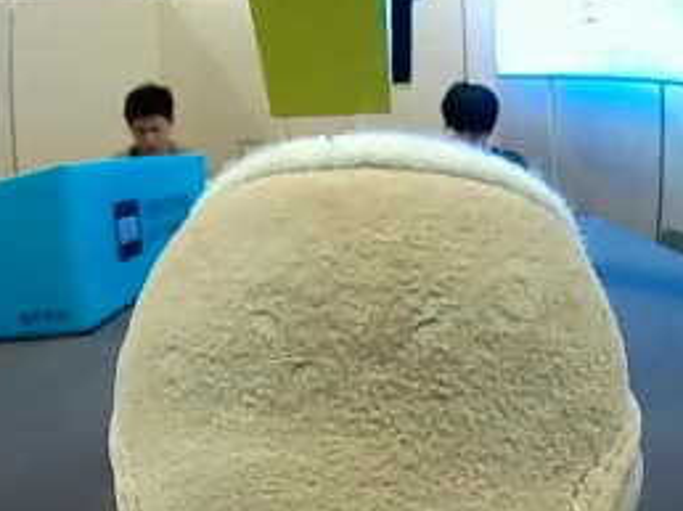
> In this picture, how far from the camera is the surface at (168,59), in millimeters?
2686 millimeters
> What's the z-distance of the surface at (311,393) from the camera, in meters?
0.060 meters
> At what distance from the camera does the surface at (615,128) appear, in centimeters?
196.6 centimeters
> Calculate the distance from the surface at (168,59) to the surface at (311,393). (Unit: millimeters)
2965 millimeters
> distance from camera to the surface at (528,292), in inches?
2.5 inches
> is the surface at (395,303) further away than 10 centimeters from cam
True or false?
false
